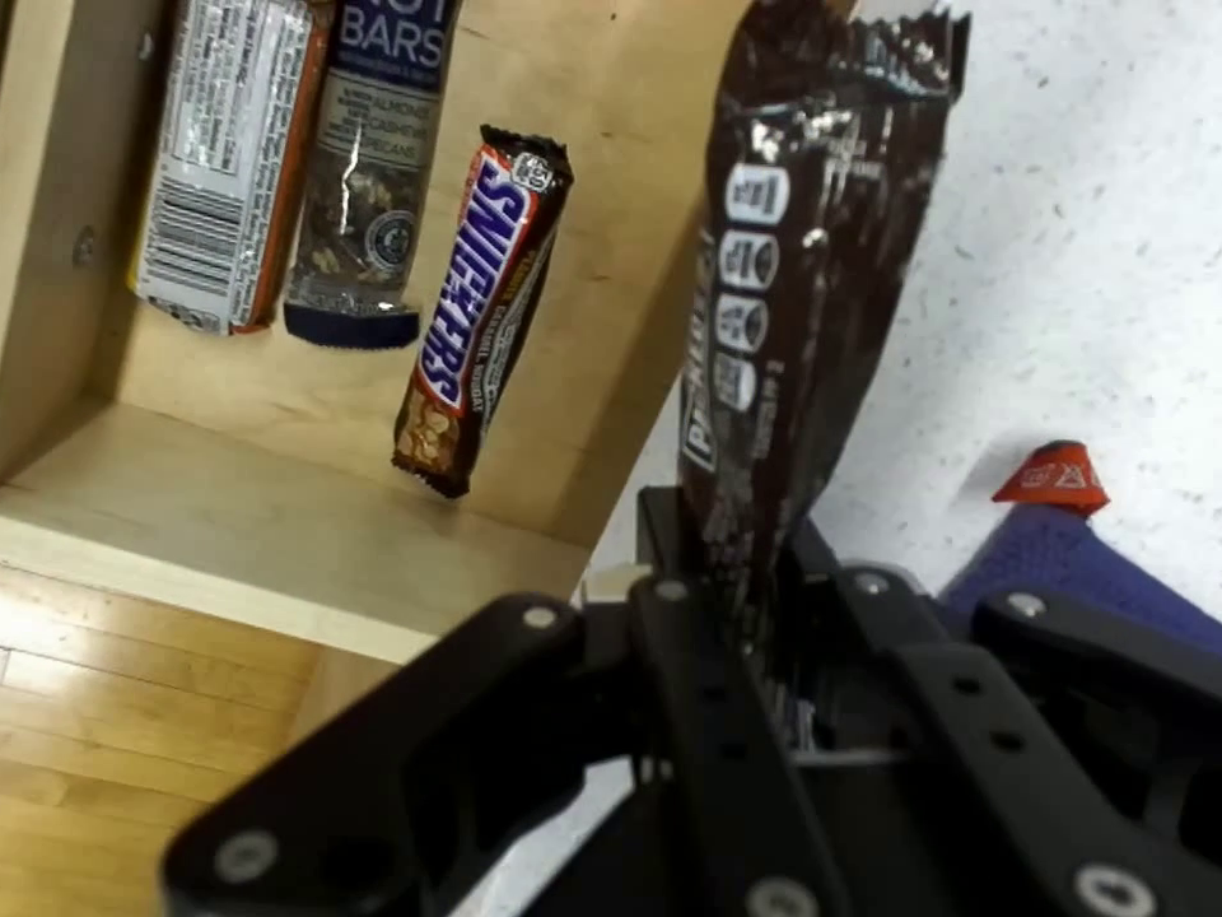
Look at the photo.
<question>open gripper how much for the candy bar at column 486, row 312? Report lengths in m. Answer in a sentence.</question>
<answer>The width across the candy bar at column 486, row 312 works out to 0.032 meters.</answer>
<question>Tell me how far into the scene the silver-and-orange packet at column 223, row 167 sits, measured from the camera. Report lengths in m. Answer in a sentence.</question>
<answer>In this image, the depth of the silver-and-orange packet at column 223, row 167 is roughly 0.276 meters.</answer>
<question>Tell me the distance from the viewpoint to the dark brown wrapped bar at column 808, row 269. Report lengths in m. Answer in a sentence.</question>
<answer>The camera sees the dark brown wrapped bar at column 808, row 269 at a depth of 0.113 meters.</answer>
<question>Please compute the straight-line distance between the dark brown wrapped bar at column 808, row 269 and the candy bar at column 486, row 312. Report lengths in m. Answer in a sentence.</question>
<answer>The real-world distance between the dark brown wrapped bar at column 808, row 269 and the candy bar at column 486, row 312 is approximately 0.189 meters.</answer>
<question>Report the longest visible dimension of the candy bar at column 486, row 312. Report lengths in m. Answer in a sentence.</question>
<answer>The true length of the candy bar at column 486, row 312, not its pixel size, is 0.123 meters.</answer>
